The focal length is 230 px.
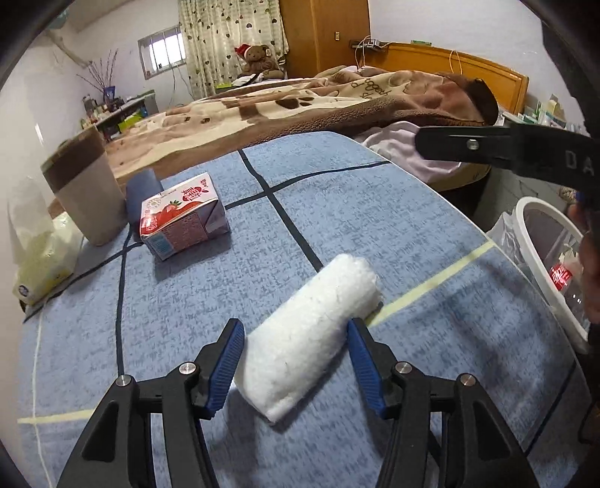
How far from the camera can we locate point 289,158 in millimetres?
267

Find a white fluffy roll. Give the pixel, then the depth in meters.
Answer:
(311, 334), 0.105 meters

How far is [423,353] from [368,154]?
0.247 meters

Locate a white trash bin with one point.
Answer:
(551, 263)

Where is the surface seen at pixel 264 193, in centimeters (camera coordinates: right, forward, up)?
(-3.3, 22.0, 6.9)

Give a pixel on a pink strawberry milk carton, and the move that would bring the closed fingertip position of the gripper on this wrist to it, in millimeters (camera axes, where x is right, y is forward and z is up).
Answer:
[183, 218], offset (-87, 29, 69)

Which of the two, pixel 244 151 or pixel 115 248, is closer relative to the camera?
pixel 115 248

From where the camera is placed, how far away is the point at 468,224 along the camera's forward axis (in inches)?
6.82

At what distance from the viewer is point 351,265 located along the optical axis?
0.130 m

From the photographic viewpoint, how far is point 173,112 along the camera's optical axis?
35.61 inches

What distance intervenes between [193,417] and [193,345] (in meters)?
0.085

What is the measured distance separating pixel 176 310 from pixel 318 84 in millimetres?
1084

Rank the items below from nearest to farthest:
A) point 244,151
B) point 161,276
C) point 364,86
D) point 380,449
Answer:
1. point 380,449
2. point 161,276
3. point 244,151
4. point 364,86

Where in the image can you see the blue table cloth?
(337, 225)

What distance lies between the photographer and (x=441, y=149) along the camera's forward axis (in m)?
0.100

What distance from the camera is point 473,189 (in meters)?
0.783

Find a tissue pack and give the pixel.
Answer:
(41, 259)

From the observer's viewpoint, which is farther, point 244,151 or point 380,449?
point 244,151

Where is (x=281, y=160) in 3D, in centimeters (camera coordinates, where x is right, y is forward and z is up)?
(-2.0, 26.6, 12.8)

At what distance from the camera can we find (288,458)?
0.084m

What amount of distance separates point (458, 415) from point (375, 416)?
59 mm

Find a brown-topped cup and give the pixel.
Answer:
[86,192]

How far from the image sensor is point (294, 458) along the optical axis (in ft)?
0.277
